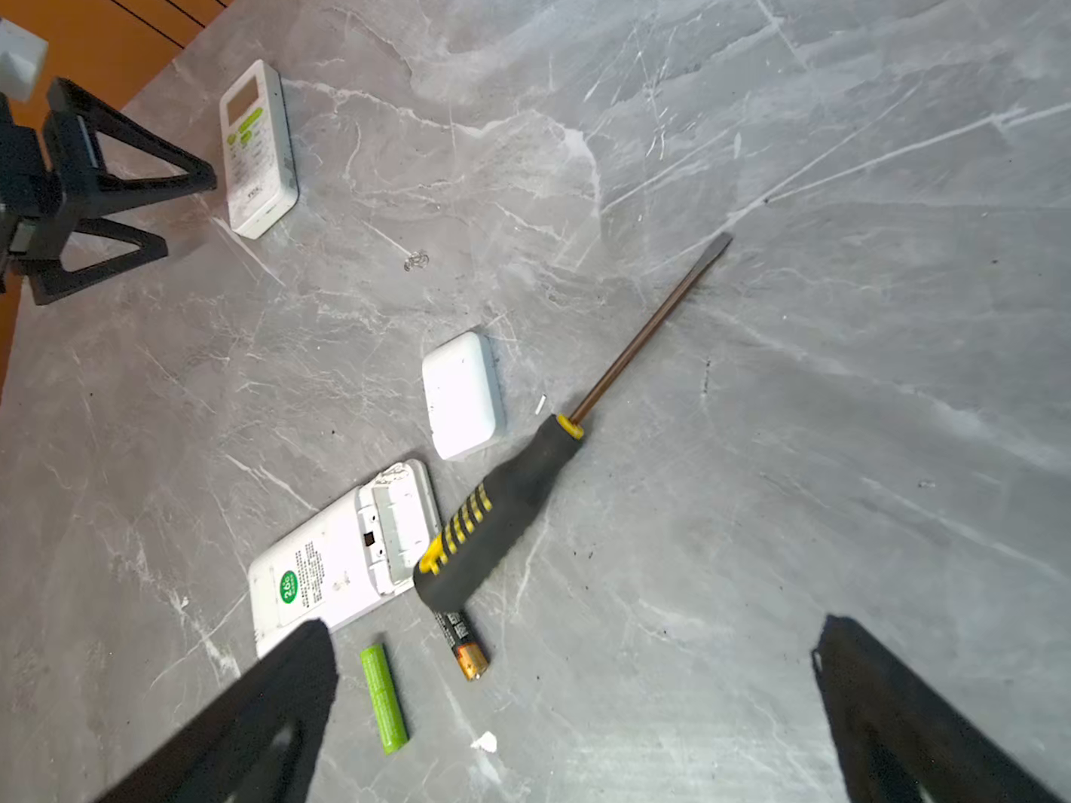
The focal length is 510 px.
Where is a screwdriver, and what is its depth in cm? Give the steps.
Location: (503, 505)
Opposite edges: (423, 602), (727, 234)
Size in pixels = √((727 - 423)² + (602 - 234)²) = 477 px
Actual size ≈ 19.7 cm
Distance = focal length × actual size / size in pixels = 510 × 19.7 / 477 = 21.1 cm
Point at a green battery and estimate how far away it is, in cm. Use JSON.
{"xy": [377, 668], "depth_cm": 24.2}
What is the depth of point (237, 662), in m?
0.299
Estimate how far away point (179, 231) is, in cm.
44.5
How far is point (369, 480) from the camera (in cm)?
27.9
